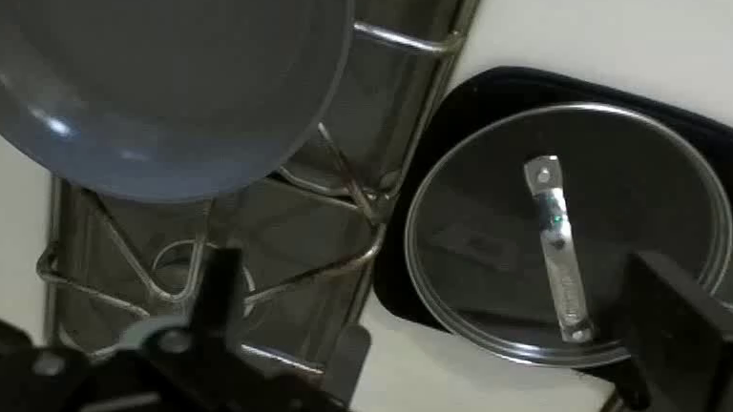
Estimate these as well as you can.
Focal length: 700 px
Distance from camera to pixel 447,259: does it exceed 300 mm? Return a boolean.
Answer: True
Range to pixel 483,244? No need to be exact.
Answer: 408 mm
Give me the depth of pixel 545,92. No need to be exact.
Answer: 361 mm
is pixel 208,244 further away than 600 mm from cam
Return a boolean.
Answer: False
Which one is farther, camera-wise: pixel 411,236 or pixel 157,339?
Answer: Pixel 411,236
Estimate depth: pixel 671,70. No need to be exact.
Answer: 354 mm
